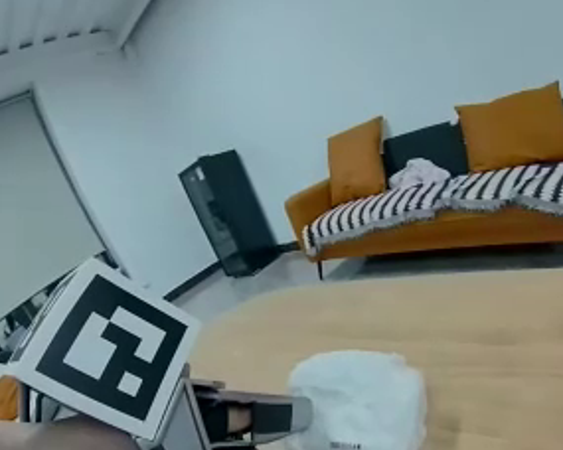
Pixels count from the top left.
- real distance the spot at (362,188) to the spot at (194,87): 6ft.
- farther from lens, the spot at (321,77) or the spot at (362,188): The spot at (321,77).
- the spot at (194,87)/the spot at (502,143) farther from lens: The spot at (194,87).
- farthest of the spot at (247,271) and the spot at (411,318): The spot at (247,271).
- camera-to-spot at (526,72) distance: 4ft.
